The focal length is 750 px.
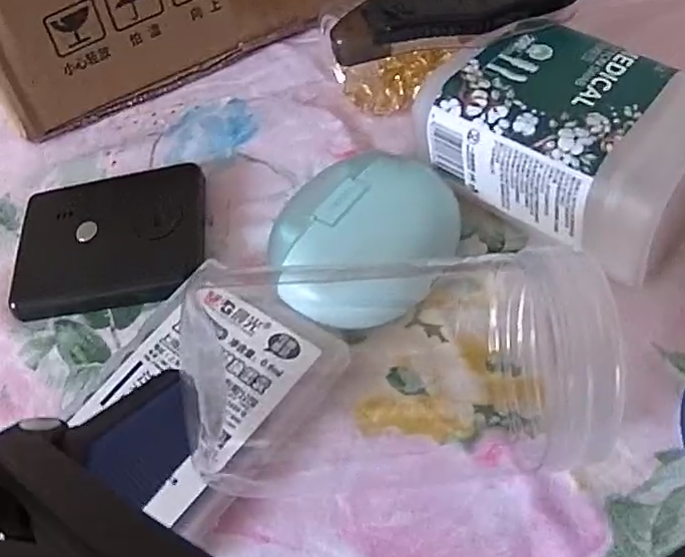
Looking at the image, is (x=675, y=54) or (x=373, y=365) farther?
(x=675, y=54)

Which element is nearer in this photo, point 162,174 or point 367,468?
point 367,468

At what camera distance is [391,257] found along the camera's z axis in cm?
20.4

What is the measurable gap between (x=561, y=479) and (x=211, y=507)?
0.088 meters

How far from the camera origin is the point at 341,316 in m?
0.203

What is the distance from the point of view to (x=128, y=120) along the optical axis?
0.925 ft

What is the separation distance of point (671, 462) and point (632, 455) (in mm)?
11

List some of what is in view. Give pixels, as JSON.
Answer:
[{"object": "clear jar", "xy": [450, 360]}]

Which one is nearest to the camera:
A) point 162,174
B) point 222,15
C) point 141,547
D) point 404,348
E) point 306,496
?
point 141,547

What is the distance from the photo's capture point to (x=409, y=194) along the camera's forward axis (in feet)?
0.694

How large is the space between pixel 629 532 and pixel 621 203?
0.083 metres

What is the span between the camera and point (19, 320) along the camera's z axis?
0.759 ft

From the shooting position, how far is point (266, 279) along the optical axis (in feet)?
0.696

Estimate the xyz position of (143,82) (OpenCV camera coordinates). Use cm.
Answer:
(-8.0, -7.5, 28.2)

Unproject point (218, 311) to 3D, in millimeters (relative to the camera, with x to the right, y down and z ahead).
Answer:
(-35, 9, 210)

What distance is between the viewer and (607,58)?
0.675 feet

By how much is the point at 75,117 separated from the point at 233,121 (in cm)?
6.8

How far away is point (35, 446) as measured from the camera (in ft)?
0.303
